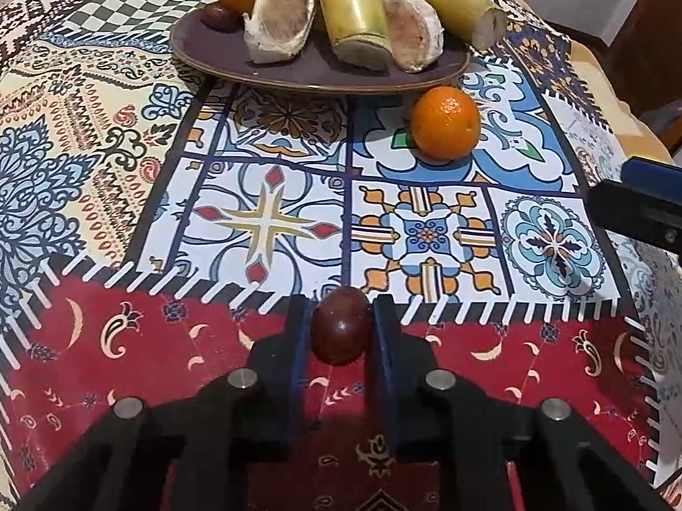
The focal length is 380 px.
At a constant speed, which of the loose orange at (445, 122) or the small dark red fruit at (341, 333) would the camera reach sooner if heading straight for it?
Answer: The small dark red fruit.
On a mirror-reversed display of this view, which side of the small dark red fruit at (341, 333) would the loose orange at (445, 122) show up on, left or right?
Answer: Left.
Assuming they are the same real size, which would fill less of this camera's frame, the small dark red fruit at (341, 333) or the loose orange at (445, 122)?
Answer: The loose orange.
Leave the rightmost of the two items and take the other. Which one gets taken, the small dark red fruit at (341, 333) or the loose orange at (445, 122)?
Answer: The small dark red fruit.
